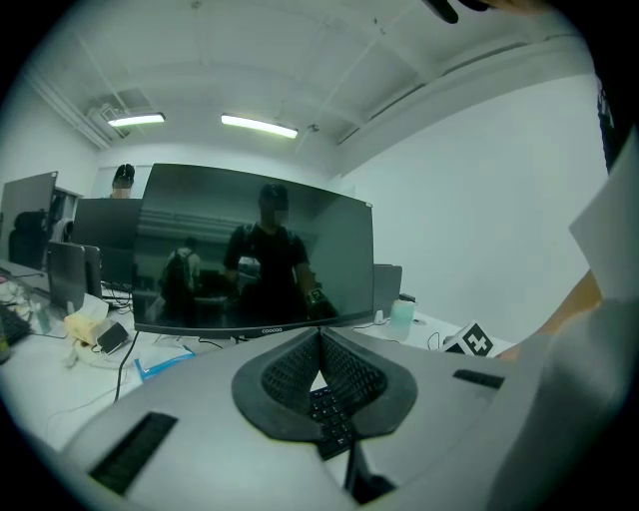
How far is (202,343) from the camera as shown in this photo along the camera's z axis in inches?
13.43

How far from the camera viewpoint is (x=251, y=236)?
1.024ft

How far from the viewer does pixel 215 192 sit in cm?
27.9

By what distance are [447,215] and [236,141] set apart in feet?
12.685

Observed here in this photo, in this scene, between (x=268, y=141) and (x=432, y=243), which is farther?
(x=268, y=141)

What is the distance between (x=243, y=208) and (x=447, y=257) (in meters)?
1.724

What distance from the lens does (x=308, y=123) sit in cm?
275.0

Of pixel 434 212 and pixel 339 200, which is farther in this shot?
pixel 434 212

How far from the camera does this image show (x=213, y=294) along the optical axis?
0.266 metres

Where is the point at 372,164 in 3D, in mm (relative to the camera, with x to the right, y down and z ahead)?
(907, -1556, 2298)

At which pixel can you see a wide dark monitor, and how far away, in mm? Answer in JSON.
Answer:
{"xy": [250, 250], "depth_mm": 309}

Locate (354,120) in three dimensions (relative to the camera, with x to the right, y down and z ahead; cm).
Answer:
(69.4, -268.3, 238.9)

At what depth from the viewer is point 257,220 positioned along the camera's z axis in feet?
1.051

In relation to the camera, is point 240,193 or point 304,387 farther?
point 240,193

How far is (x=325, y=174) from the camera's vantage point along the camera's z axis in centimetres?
343.9

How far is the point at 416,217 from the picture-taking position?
5.164ft

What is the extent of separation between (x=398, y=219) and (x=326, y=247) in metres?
1.771

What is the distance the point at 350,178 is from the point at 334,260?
9.541ft
